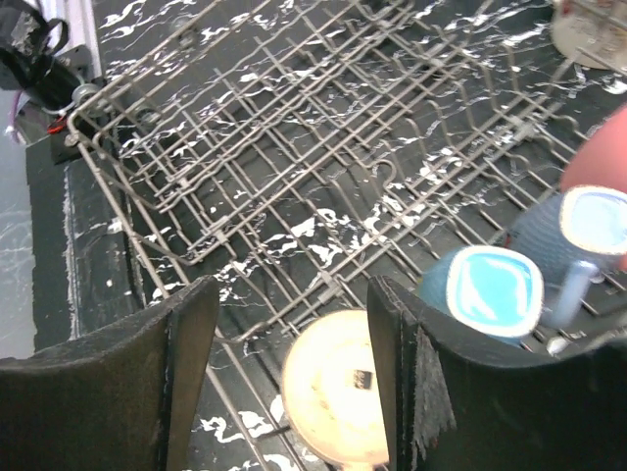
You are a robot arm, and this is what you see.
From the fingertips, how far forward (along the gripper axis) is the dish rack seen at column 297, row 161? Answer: Roughly 9.3 inches ahead of the tips.
